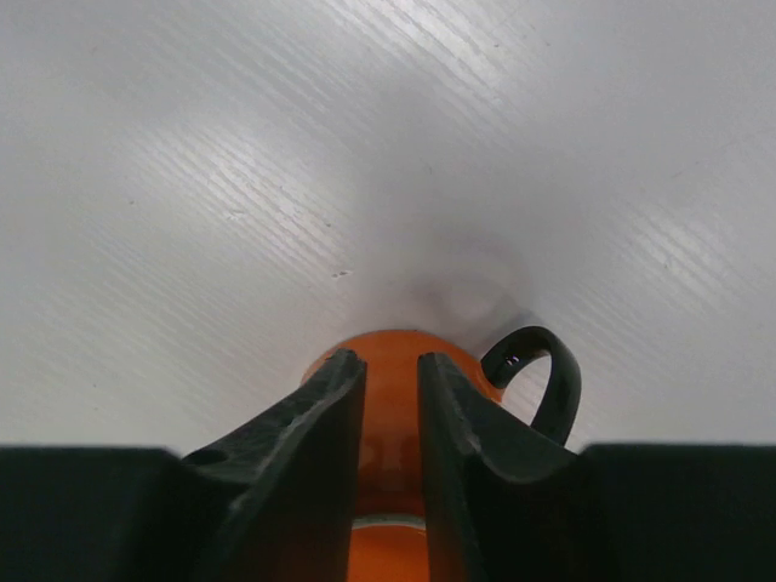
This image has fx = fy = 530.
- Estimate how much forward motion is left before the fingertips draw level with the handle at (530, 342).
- 3.2 cm
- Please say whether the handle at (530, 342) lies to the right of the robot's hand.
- yes
